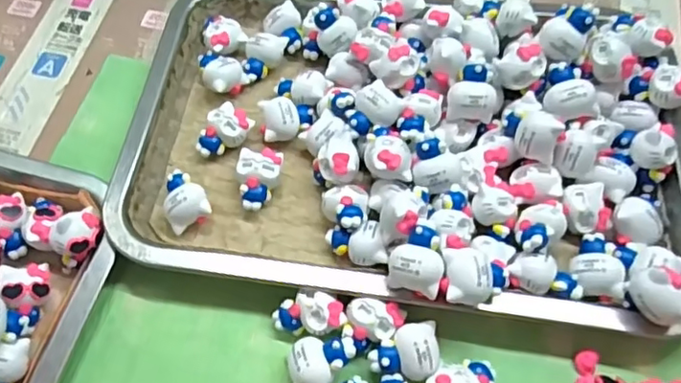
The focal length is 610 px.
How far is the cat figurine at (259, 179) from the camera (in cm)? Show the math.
Endpoints: (249, 148), (249, 211)
Real size ≈ 3.5 cm
Apparent size = 211 - 148 = 63 px
Depth = focal length · real size / apparent size = 610 · 3.5 / 63 = 33.9 cm
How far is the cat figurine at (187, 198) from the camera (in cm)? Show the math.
Endpoints: (168, 174), (200, 221)
Real size ≈ 3.2 cm
Apparent size = √((200 - 168)² + (221 - 174)²) = 57 px
Depth = focal length · real size / apparent size = 610 · 3.2 / 57 = 34.2 cm
